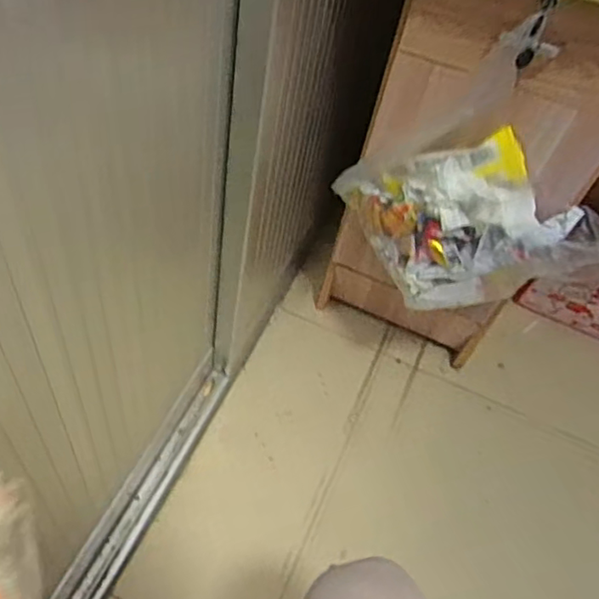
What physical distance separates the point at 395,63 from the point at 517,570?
0.844m

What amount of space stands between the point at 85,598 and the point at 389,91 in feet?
2.706

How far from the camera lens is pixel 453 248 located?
0.849 metres

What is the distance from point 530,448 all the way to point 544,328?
31.0 centimetres

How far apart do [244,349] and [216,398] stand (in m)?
0.103

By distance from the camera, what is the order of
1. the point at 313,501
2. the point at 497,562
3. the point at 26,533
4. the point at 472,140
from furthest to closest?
the point at 497,562
the point at 313,501
the point at 472,140
the point at 26,533

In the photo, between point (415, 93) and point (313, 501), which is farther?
point (313, 501)

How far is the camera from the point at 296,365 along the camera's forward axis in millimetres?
1151

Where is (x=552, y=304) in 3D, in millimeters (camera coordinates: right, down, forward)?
(494, 11, 1298)

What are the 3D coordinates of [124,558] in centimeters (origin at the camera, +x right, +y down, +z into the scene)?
(-26.8, 39.8, 90.1)

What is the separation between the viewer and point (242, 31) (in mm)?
589

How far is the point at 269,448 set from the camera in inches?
41.36

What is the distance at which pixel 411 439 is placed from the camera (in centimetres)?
117.9

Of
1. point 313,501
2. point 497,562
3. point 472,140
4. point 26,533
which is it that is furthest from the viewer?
point 497,562

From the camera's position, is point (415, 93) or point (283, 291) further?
point (283, 291)

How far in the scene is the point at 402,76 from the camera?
0.807 meters

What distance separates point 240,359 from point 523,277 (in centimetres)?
49.6

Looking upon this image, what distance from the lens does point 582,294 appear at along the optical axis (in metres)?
1.255

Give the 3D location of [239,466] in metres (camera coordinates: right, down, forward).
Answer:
(-0.105, 0.284, 1.026)

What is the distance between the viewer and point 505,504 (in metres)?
1.116

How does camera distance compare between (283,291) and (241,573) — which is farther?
(283,291)

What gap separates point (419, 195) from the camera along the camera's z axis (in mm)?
838

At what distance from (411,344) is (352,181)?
43.7 centimetres
